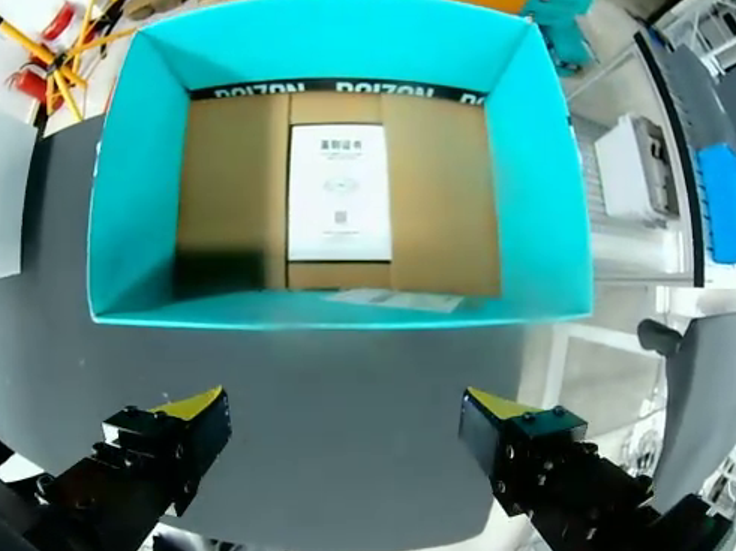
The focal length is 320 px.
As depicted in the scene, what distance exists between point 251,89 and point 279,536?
2.023 feet

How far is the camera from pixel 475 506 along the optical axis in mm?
360

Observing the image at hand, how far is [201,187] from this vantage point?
33.1 cm

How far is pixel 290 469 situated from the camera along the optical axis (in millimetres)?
339

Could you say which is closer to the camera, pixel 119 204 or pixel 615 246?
pixel 119 204

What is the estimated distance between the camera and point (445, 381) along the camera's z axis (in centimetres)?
35.4

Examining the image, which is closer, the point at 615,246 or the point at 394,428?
the point at 394,428

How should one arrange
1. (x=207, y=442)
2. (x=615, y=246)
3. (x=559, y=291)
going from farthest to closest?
(x=615, y=246), (x=559, y=291), (x=207, y=442)

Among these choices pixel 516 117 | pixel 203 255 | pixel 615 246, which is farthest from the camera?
pixel 615 246

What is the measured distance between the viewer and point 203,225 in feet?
1.088

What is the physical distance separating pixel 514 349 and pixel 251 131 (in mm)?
420

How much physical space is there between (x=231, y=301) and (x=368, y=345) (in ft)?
0.510

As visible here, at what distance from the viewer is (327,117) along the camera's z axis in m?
0.345

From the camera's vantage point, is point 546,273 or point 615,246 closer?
point 546,273

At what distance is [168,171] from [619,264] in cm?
156.9

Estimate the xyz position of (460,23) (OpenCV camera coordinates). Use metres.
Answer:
(0.093, -0.244, 0.225)

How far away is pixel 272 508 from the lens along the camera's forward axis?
0.336 metres

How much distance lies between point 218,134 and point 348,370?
32.6cm

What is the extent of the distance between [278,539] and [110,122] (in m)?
0.560

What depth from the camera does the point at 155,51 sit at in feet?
0.715

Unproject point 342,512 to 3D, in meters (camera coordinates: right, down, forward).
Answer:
(-0.030, 0.323, 0.344)

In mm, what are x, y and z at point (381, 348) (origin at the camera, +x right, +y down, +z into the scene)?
(15, 81, 348)

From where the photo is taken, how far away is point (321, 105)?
0.344m
